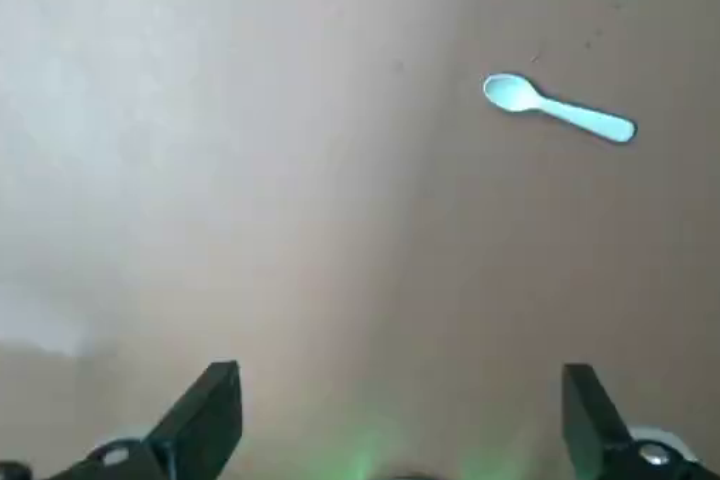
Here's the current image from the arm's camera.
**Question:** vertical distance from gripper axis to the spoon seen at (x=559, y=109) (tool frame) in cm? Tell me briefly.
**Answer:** Around 7.7 cm up, I think.

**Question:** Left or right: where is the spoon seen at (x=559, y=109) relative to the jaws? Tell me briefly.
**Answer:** Confirmed: right.

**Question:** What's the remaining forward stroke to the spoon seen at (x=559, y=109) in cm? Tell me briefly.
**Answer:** About 39.5 cm along the axis.

